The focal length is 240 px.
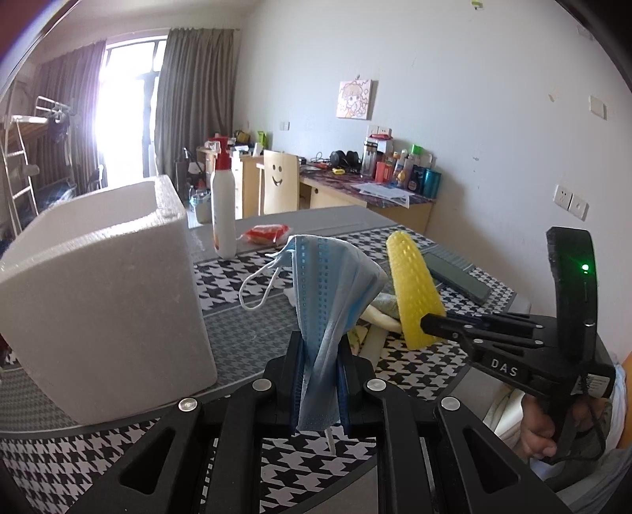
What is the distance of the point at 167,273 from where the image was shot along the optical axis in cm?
12.4

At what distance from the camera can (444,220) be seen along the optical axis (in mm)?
1157

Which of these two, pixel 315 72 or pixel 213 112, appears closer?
pixel 315 72

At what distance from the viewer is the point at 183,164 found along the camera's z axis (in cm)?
258.8

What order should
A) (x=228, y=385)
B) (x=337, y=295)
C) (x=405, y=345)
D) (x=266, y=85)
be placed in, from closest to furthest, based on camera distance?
(x=337, y=295), (x=228, y=385), (x=405, y=345), (x=266, y=85)

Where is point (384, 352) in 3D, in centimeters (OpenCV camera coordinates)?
(7.7, 8.8, 26.4)

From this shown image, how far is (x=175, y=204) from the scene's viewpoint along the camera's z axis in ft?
0.445

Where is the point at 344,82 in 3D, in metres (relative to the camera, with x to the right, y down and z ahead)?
(0.190, -1.379, 1.332)

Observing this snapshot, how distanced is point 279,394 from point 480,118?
53.30 inches

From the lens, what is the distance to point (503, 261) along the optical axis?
940 mm

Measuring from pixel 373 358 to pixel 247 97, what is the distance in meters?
3.482

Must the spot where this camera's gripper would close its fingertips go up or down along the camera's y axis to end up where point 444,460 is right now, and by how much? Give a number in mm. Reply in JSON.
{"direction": "down", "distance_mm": 17}

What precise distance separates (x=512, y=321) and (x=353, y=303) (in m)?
0.175

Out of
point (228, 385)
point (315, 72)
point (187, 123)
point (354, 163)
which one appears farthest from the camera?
point (187, 123)

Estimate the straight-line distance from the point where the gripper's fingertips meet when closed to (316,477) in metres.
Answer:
0.123

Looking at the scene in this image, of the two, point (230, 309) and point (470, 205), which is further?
point (470, 205)

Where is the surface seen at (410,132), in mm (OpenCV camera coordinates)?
(526, -815, 1147)

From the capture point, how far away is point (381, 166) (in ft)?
3.936

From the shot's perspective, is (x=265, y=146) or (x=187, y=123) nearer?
(x=265, y=146)

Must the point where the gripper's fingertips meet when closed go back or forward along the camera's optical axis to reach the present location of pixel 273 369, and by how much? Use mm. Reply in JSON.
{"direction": "back", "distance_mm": 42}

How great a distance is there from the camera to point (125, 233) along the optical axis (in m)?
0.096

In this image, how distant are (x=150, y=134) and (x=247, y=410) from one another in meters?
4.003

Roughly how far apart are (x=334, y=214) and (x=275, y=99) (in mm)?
2227

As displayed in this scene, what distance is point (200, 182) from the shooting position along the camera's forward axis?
268.4 centimetres

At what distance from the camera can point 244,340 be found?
0.255 meters

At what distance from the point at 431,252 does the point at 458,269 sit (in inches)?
3.90

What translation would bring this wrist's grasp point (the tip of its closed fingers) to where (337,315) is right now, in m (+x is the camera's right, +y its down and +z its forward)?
(0.008, -0.018, -0.031)
